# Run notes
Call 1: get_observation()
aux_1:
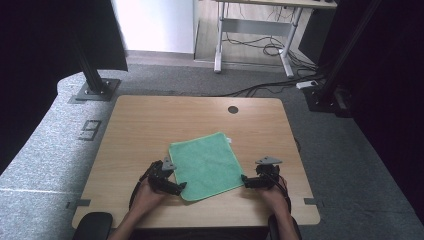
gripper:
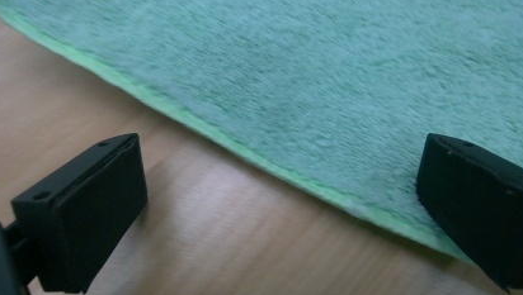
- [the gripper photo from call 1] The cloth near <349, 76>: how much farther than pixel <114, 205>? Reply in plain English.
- The cloth near <349, 76> is farther by 3.1 centimetres.
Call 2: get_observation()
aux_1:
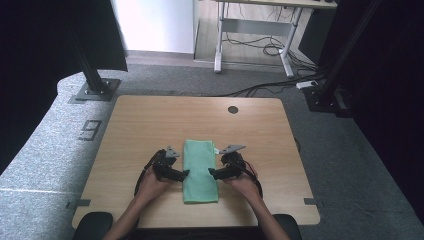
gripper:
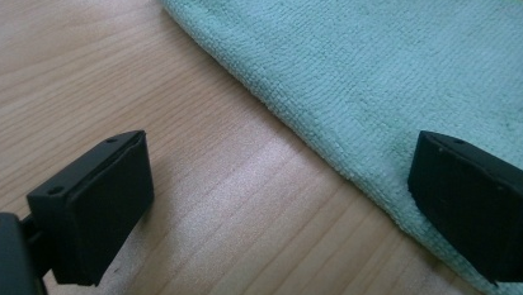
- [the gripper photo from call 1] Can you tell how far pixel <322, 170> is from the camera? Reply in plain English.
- About 8.9 centimetres from the camera.
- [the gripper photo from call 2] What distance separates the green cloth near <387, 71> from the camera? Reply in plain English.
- It's roughly 10.3 centimetres from the lens.
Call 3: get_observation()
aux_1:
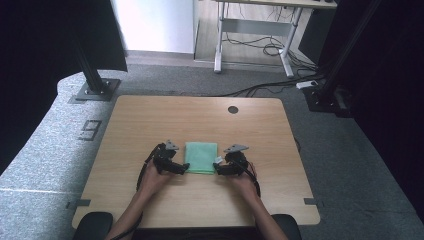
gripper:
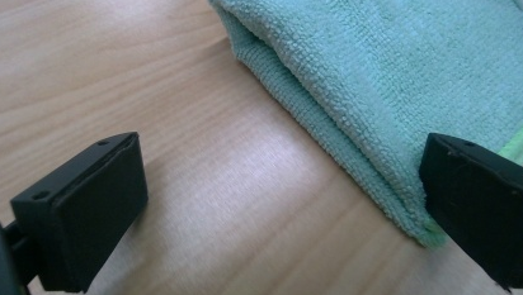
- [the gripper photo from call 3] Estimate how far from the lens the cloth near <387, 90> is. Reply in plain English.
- It's about 9.7 centimetres away.
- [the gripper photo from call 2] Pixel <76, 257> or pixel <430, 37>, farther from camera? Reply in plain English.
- Pixel <430, 37> is deeper.
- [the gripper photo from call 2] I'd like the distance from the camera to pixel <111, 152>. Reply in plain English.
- That's 7.1 centimetres.
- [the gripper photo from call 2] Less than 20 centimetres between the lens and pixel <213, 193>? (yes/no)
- yes
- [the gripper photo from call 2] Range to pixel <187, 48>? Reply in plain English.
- 12.3 centimetres or so.
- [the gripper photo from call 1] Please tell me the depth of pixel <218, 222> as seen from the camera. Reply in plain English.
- Roughly 9.4 centimetres from the viewpoint.
